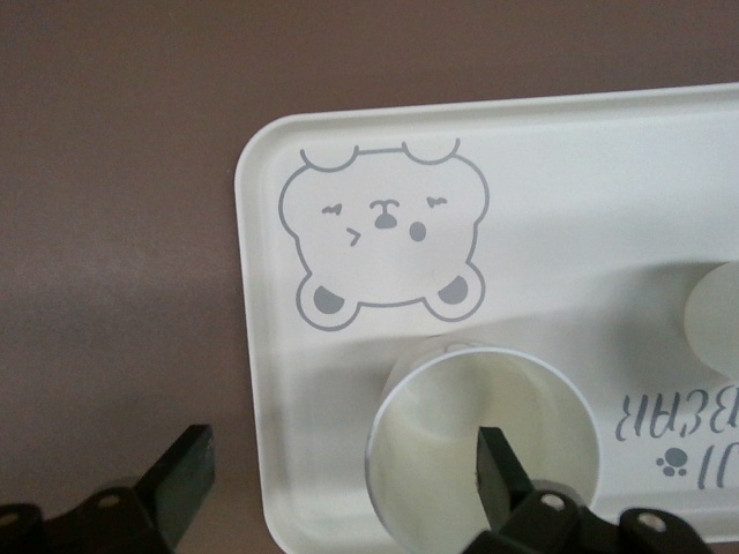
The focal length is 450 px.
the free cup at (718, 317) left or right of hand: right
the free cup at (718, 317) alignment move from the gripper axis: right 0.16 m, then up 0.04 m
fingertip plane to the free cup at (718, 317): 0.04 m
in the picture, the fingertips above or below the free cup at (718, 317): below
